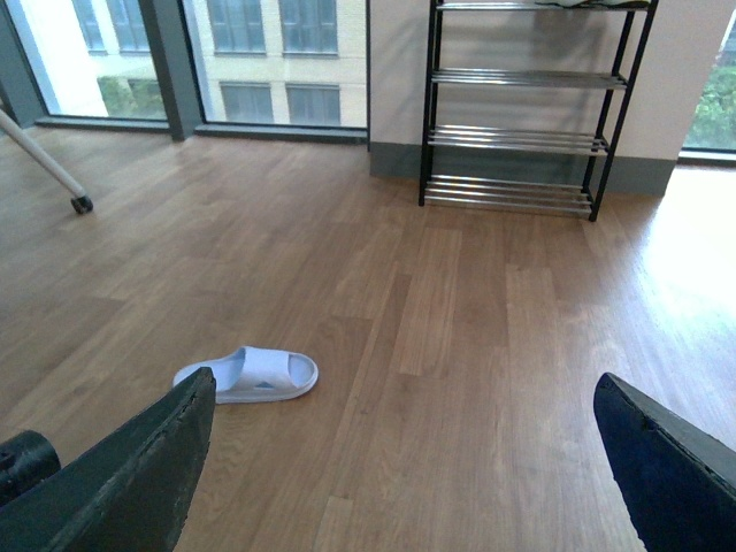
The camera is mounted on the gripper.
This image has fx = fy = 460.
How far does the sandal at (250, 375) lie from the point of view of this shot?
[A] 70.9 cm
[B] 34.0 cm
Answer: A
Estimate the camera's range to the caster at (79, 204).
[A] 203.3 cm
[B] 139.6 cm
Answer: B
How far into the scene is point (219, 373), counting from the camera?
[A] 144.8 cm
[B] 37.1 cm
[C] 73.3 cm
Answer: C
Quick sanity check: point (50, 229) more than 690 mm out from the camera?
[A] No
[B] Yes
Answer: B
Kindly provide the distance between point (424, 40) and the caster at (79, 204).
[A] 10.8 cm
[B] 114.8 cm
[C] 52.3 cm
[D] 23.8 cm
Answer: B
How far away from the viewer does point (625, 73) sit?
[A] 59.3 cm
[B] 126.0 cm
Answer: B
